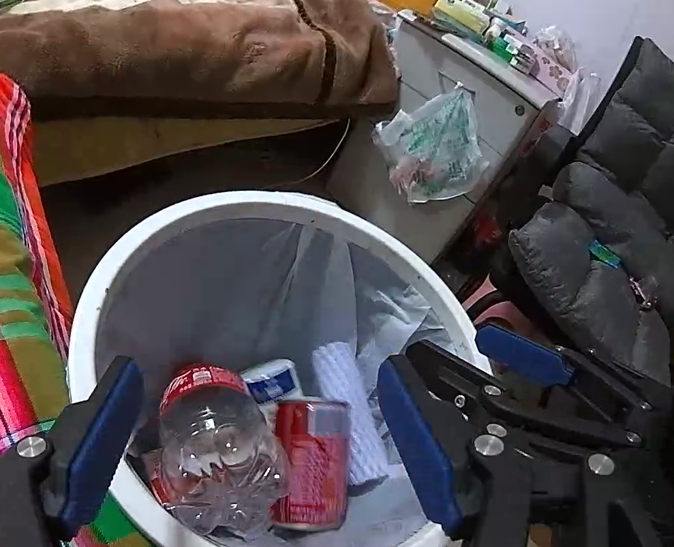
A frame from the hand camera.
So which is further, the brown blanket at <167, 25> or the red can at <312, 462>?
The brown blanket
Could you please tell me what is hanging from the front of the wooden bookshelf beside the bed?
It is actually a pale cabinet with drawers rather than a wooden bookshelf, and a plastic bag hangs from it.
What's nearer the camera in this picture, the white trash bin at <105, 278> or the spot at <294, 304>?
The white trash bin at <105, 278>
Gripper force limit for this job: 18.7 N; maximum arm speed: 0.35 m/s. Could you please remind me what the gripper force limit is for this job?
It is 18.7 N.
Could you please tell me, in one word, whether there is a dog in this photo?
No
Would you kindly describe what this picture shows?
A gripper with blue-padded fingers is positioned over a round, lined container holding a clear plastic bottle and other items, in a room with a bed, a cabinet and a chair.
